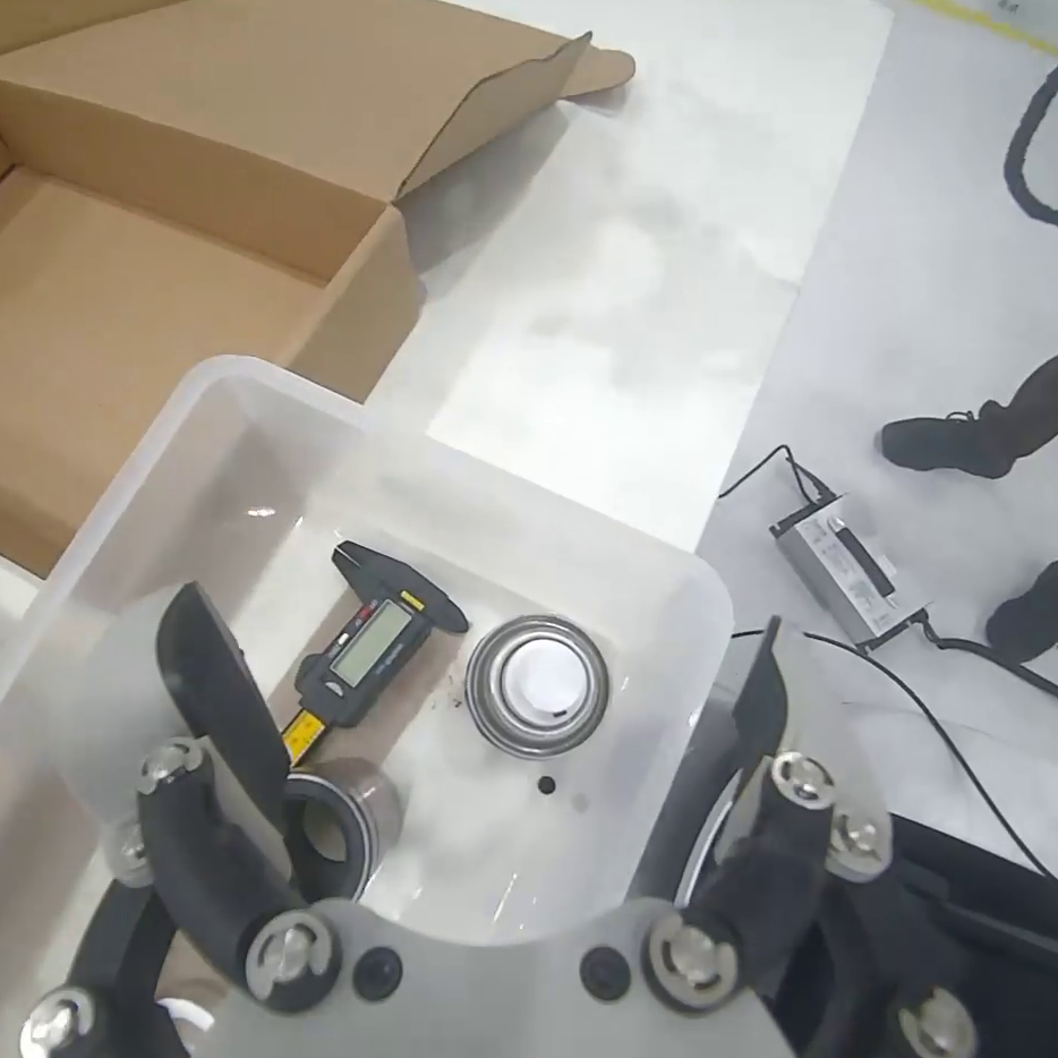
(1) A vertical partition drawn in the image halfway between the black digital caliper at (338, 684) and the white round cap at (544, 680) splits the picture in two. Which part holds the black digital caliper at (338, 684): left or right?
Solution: left
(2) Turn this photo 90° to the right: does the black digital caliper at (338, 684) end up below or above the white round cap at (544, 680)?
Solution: above
